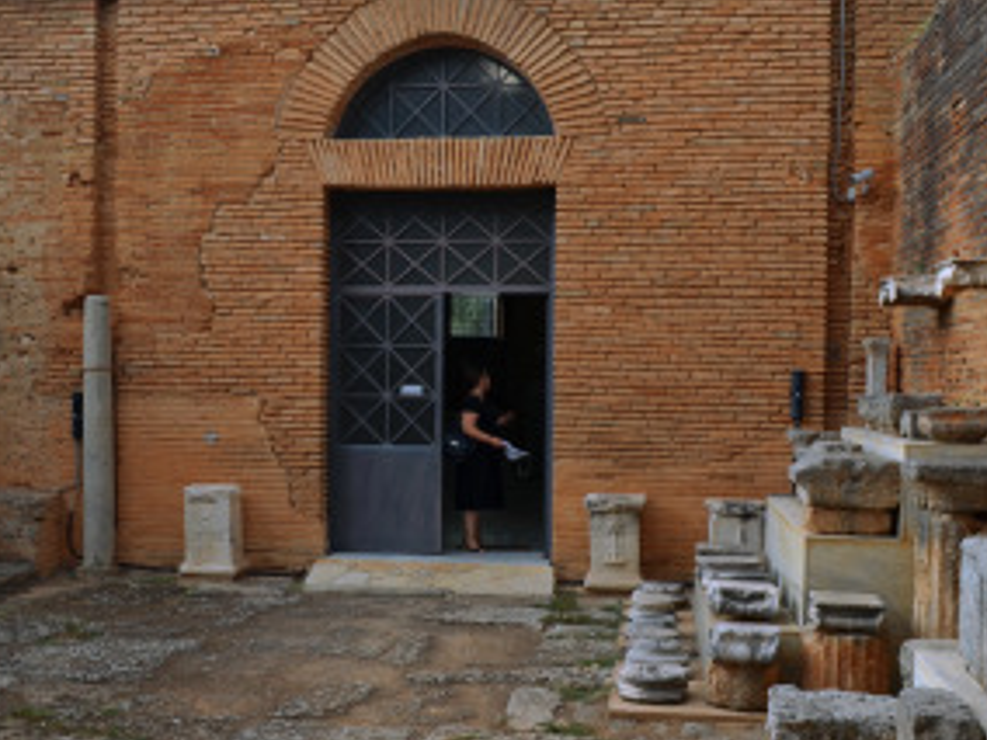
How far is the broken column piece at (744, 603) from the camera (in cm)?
644.9
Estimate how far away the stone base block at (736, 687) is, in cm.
612.5
